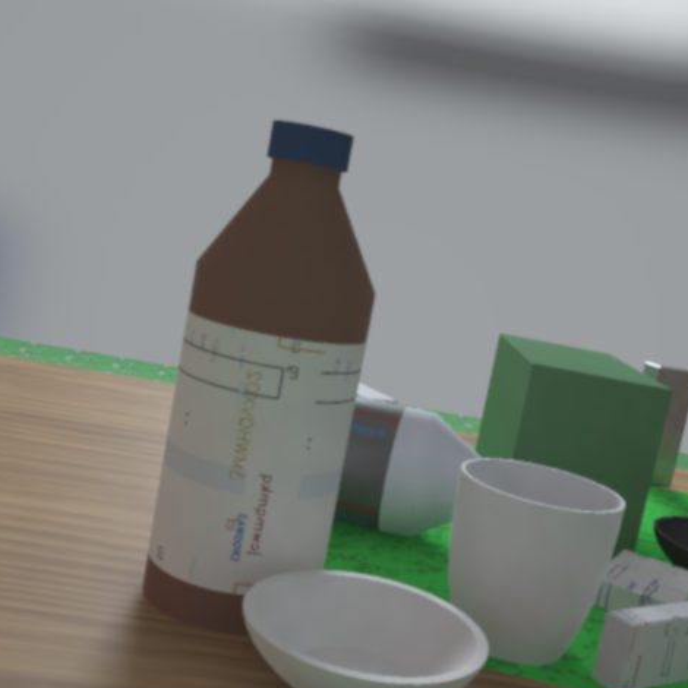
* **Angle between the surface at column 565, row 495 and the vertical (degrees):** 1°
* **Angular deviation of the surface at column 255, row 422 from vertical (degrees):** 0°
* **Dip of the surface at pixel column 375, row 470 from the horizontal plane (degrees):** 81°
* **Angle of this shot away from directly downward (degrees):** 82°
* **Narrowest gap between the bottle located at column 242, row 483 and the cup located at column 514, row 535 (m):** 0.05 m
